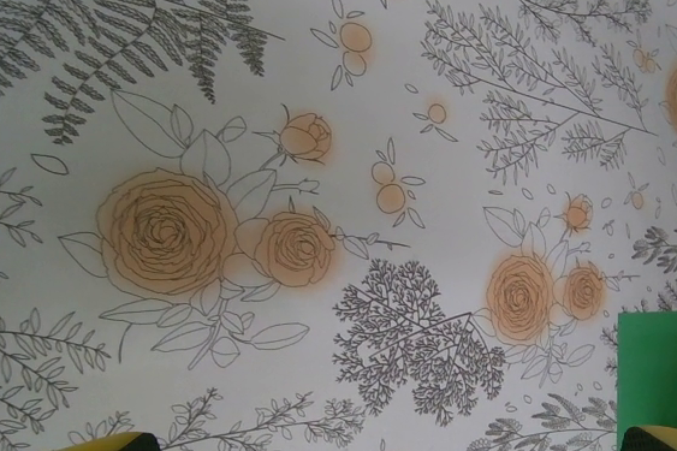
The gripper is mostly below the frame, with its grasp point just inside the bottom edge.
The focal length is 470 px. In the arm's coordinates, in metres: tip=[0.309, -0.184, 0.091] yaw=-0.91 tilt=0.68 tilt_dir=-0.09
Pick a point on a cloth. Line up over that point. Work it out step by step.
Cloth: at (232, 134)
Going straight down, the gripper lands at: (279, 385)
Error right in the image ≈ -0.016 m
Error up in the image ≈ 0.084 m
Image right, in the arm's axes = (cos(yaw), sin(yaw)) = (cos(-0.91), sin(-0.91)) = (0.614, -0.790)
Image up, in the arm's axes = (-sin(yaw), cos(yaw)) = (0.790, 0.614)
Move = error right · image right + error up · image up = -0.016 · (0.614, -0.790) + 0.084 · (0.790, 0.614) = (0.057, 0.064) m
New position = tip + move = (0.309, -0.184) + (0.057, 0.064) = (0.366, -0.120) m
Distance to move = √(0.057² + 0.064²) = 0.086 m
Lined up before moving (within 0.02 m)? 0.086 ≥ 0.02, so no
